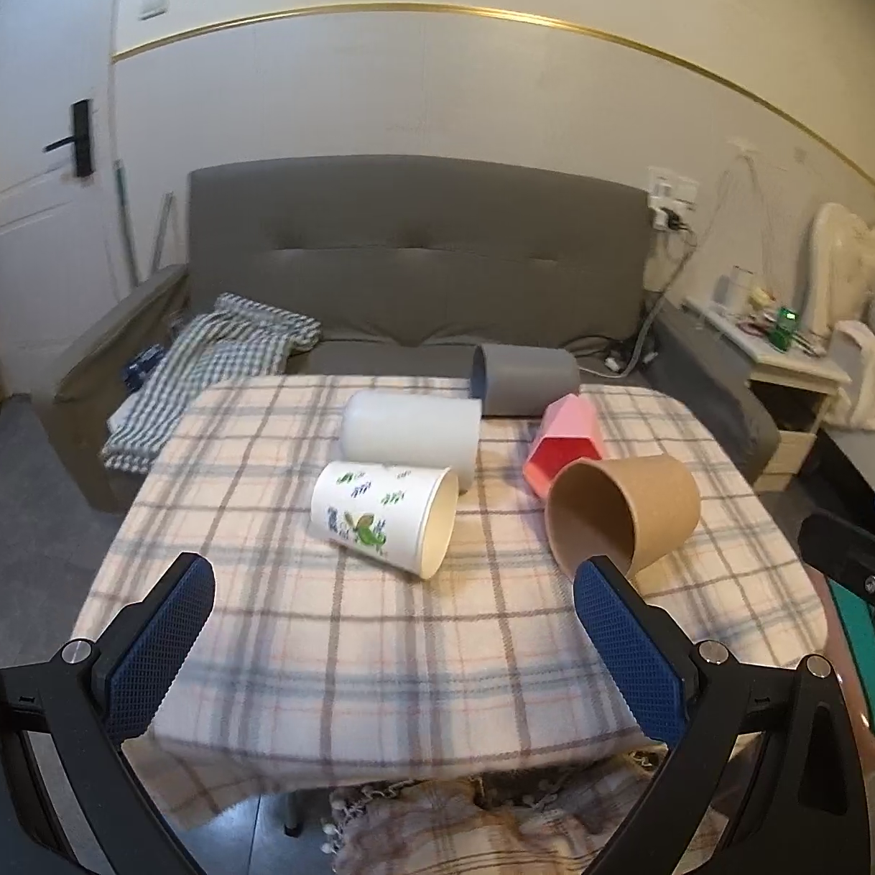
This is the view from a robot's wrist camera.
Question: Give the true size of the printed white cup at [394, 516] along its longest axis. In mm, please. Tell me briefly.
Answer: The object referred to as the printed white cup at [394, 516] is roughly 97mm long.

Question: will need to grip the printed white cup at [394, 516], how wide is it
In mm, please. Tell me briefly.
Answer: The estimated width of the printed white cup at [394, 516] is 57mm.

Question: Estimate the camera's range to the brown paper cup at [633, 510]. In mm, please. Tell me briefly.
Answer: From where the picture was taken, the brown paper cup at [633, 510] is about 219mm away.

